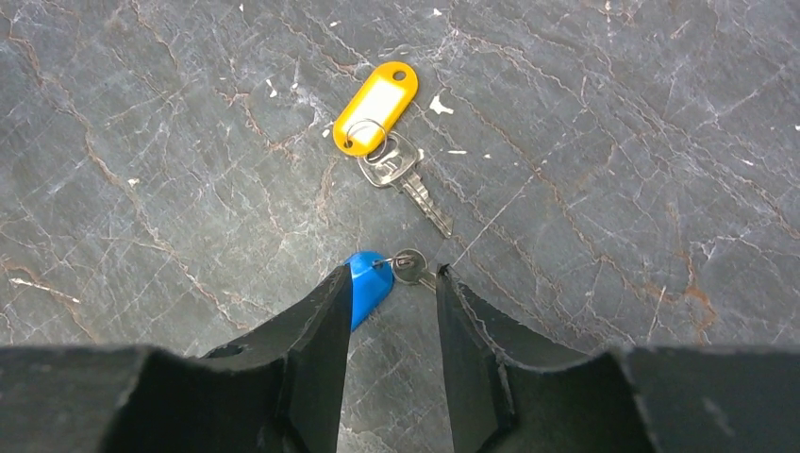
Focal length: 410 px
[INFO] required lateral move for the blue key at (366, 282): left
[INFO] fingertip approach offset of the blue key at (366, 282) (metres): 0.005
